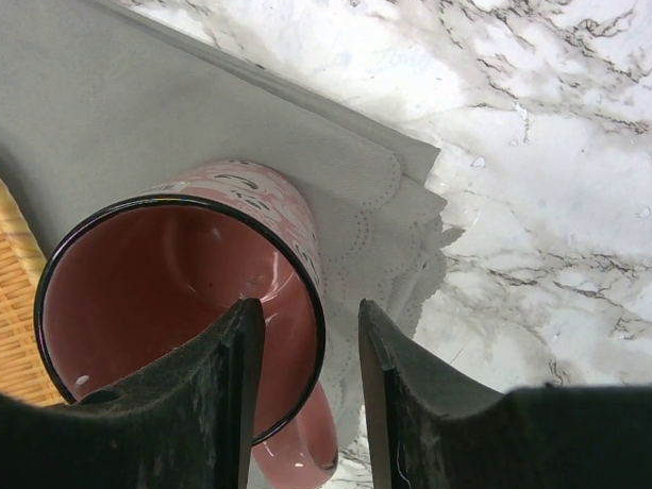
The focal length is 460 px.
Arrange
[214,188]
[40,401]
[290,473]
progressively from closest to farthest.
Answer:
[214,188], [290,473], [40,401]

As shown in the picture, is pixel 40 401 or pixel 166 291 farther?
pixel 40 401

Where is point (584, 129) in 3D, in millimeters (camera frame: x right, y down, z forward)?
(140, -63, 249)

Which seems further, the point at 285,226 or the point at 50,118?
the point at 50,118

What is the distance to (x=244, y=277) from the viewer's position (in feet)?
0.82

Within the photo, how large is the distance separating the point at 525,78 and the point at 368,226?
0.11 m

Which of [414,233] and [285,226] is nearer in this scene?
[285,226]

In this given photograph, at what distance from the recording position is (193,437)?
73 mm

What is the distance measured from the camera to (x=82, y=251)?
0.14m

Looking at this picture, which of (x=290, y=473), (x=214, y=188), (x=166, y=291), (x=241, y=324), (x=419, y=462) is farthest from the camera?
(x=166, y=291)

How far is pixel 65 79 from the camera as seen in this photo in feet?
0.74

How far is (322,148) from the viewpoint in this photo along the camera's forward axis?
0.761ft

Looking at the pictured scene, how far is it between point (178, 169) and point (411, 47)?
13.5 centimetres

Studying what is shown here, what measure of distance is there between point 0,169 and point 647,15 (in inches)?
13.45

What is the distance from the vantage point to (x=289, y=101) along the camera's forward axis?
9.04 inches

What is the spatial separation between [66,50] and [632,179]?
306 millimetres

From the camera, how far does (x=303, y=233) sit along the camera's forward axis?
170 millimetres

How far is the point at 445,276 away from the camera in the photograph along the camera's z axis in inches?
10.58

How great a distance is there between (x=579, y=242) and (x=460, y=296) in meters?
0.07

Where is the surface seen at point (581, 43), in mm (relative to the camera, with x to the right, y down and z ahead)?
(132, -104, 238)

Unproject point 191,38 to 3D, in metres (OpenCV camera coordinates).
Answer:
(-0.067, -0.103, 0.231)

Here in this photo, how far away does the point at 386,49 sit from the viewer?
236 millimetres

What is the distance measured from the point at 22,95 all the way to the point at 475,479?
0.27m
